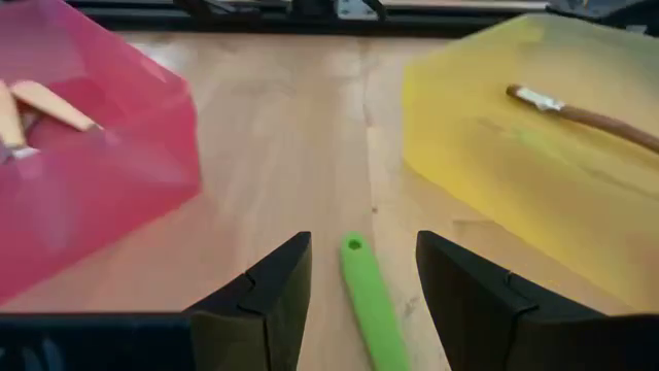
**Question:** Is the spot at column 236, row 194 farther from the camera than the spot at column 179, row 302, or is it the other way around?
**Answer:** The spot at column 236, row 194.

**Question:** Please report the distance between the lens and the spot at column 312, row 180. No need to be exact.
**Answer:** Roughly 22 centimetres.

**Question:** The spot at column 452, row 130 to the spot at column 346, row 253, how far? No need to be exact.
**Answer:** Roughly 9 centimetres.

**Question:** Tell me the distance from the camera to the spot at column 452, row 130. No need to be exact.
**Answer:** Roughly 19 centimetres.

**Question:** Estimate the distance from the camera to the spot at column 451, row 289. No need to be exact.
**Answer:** Roughly 8 centimetres.

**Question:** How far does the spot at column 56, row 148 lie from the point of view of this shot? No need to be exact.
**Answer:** Roughly 14 centimetres.

